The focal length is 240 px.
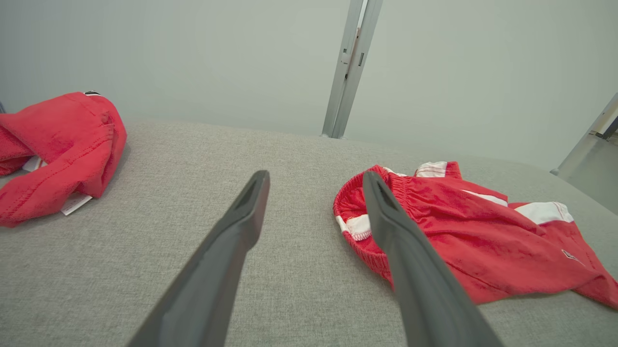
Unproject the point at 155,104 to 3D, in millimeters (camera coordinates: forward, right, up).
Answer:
(679, -454, 172)

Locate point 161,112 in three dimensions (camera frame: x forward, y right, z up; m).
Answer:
(0.691, -0.445, 0.153)

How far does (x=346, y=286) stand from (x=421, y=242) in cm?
15.7

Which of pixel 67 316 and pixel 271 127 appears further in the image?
pixel 271 127

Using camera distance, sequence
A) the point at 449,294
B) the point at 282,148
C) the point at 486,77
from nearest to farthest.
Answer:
the point at 449,294
the point at 282,148
the point at 486,77

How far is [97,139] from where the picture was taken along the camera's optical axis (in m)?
0.242

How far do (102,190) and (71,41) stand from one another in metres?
0.623

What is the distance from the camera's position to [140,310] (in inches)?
6.34

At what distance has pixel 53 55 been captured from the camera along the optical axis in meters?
0.581

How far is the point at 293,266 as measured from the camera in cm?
20.9

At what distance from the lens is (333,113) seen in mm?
742

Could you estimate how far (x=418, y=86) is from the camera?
0.720 m

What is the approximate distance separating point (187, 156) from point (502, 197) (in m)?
0.419

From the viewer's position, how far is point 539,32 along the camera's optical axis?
0.659 metres

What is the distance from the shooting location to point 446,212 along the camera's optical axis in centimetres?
24.2

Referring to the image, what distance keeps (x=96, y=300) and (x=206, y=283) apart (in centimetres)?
17.7

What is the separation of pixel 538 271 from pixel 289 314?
25.6cm

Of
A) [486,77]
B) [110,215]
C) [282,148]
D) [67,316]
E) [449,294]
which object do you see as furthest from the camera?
[486,77]

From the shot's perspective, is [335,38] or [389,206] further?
[335,38]

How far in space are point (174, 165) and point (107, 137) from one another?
2.93 inches

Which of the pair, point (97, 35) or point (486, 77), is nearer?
point (97, 35)

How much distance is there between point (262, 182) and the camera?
0.093 metres

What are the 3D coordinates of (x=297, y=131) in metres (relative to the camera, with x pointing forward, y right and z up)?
(0.764, -0.042, 0.105)
